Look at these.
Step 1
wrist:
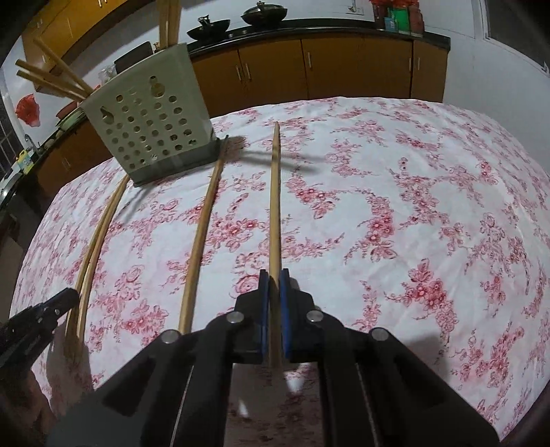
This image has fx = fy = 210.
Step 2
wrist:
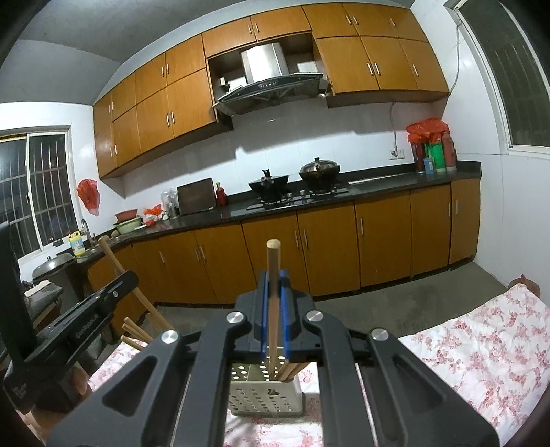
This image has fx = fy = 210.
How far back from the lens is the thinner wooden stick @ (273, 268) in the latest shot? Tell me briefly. The depth is 0.105 m.
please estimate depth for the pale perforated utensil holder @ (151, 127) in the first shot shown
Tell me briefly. 0.185 m, roughly.
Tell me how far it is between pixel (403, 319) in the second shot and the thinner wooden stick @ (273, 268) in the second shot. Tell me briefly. About 1.371 m, straight-line.
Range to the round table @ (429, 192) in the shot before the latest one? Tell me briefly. Depth: 0.155 m.
